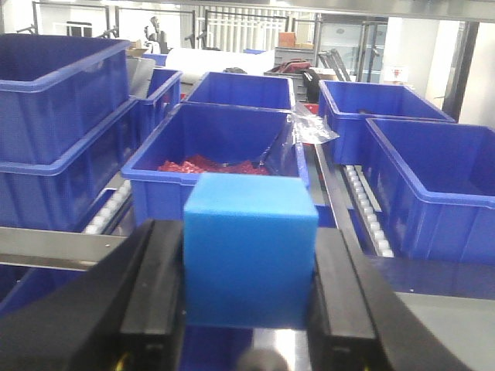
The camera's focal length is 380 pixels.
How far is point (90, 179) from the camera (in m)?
0.845
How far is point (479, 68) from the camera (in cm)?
135.0
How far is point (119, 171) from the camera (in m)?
1.037
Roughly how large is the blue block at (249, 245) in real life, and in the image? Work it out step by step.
True size ≈ 4.2 cm
Edges: (248, 326), (251, 175)
Size in the image = √((251 - 248)² + (326 - 175)²) = 151 px
